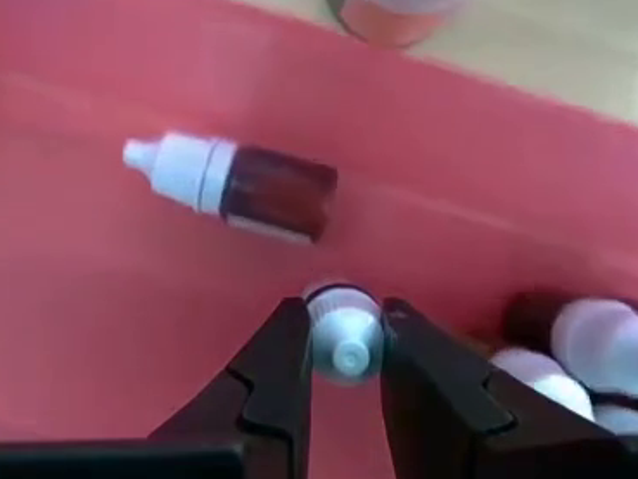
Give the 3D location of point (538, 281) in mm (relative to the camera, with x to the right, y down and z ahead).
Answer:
(57, 11, 147)

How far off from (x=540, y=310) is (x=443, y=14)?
2.94 inches

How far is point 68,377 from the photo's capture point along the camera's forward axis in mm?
136

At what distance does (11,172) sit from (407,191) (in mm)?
99

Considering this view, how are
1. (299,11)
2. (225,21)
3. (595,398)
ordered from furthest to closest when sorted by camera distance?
(299,11) → (595,398) → (225,21)

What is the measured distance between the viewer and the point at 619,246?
0.480 ft

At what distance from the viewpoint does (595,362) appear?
0.359 feet

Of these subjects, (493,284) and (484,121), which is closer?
(484,121)

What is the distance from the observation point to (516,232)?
0.147 metres

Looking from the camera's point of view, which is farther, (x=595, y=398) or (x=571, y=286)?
(x=571, y=286)

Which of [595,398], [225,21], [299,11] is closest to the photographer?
[225,21]

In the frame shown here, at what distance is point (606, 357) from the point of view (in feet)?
0.353

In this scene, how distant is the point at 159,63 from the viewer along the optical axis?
10.7cm

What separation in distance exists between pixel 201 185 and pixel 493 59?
0.083 m

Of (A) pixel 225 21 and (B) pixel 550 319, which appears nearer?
(A) pixel 225 21

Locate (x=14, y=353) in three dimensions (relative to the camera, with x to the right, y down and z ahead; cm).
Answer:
(-7.5, 2.8, 13.5)

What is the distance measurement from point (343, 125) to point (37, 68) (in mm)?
77

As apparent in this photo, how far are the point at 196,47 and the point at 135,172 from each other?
0.169 ft

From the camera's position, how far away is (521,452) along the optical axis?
0.171ft

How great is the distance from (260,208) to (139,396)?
57mm

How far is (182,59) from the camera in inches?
4.02

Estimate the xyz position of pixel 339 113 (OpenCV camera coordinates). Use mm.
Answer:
(4, -25, 111)

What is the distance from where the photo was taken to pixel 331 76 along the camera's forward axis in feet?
0.311
